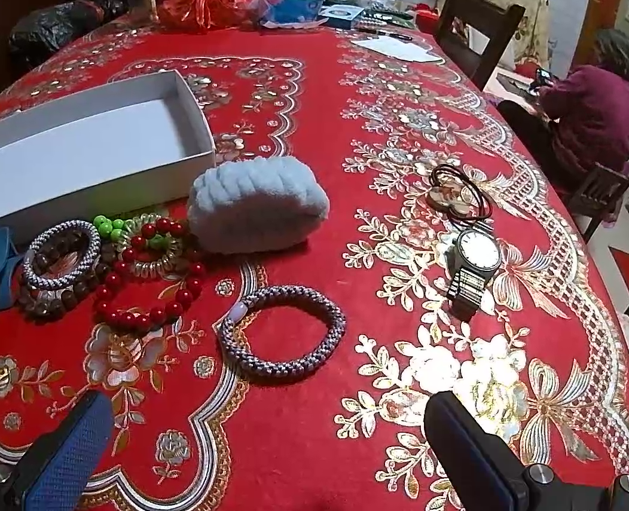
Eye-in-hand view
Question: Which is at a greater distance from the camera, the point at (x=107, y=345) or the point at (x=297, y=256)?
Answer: the point at (x=297, y=256)

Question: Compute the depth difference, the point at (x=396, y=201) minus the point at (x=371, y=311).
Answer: 2.9 inches

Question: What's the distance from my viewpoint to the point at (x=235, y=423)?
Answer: 6.1 inches

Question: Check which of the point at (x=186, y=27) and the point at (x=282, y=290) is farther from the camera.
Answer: the point at (x=186, y=27)

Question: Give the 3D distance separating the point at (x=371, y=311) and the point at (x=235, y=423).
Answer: 3.8 inches

